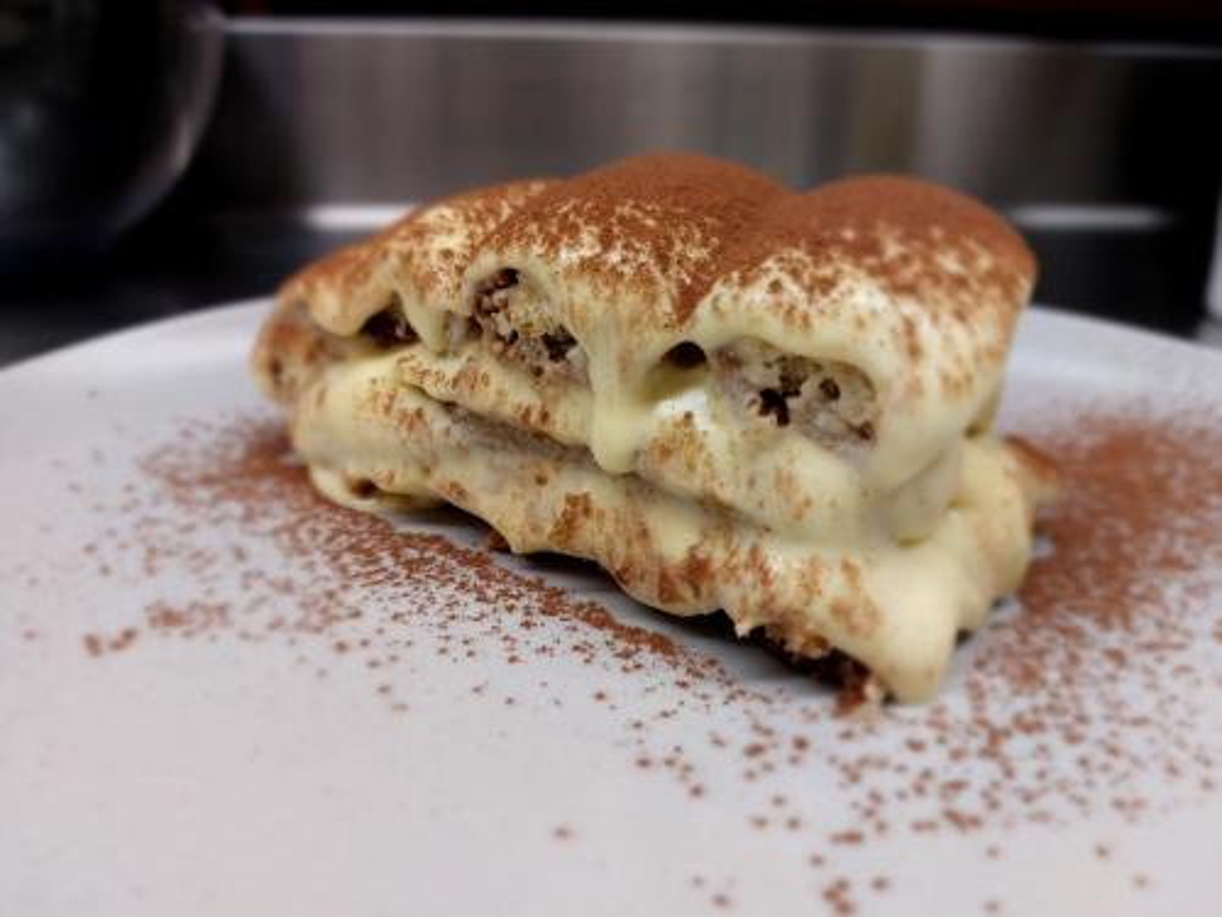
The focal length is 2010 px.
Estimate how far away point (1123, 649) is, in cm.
26.1
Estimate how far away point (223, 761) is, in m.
0.239
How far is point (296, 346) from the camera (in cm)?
31.7
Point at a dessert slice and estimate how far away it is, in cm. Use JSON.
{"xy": [687, 397], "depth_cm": 26.9}
